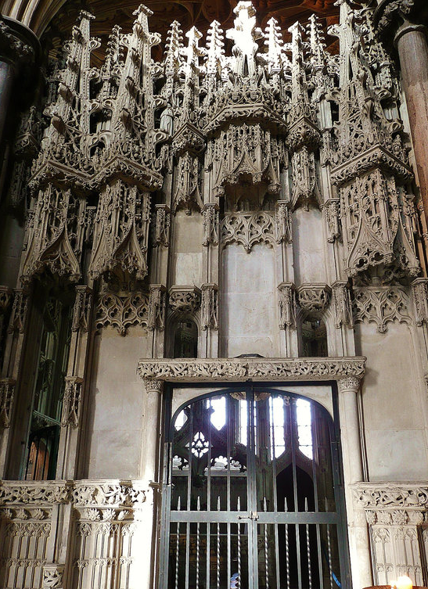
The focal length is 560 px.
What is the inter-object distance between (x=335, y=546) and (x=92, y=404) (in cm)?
655

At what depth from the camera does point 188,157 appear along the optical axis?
402 inches

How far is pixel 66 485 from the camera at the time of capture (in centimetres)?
786

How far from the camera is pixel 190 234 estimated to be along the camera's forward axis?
9.97m

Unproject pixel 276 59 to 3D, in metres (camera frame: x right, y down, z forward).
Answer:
(1.24, -4.65, 11.02)

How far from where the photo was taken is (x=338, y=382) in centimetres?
851

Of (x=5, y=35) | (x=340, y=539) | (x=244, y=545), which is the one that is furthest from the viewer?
(x=244, y=545)

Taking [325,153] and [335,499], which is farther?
[325,153]

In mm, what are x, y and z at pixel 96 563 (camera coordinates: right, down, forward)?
(-1593, 3651, 7650)

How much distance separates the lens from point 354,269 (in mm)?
8789

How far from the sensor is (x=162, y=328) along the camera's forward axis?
901 centimetres

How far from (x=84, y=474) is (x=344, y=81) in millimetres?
8118

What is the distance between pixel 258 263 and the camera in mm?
9693

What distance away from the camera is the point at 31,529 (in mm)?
7882

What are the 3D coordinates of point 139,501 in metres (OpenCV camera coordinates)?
(-1.05, 2.91, 7.94)

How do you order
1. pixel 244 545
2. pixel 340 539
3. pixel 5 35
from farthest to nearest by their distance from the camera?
pixel 244 545, pixel 5 35, pixel 340 539

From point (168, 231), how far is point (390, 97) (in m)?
4.73

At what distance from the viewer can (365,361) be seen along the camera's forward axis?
27.7ft

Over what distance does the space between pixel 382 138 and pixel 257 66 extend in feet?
10.2

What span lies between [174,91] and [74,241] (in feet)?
12.3

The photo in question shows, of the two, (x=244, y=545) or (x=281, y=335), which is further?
(x=244, y=545)

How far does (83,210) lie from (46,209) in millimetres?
642

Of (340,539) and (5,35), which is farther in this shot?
(5,35)
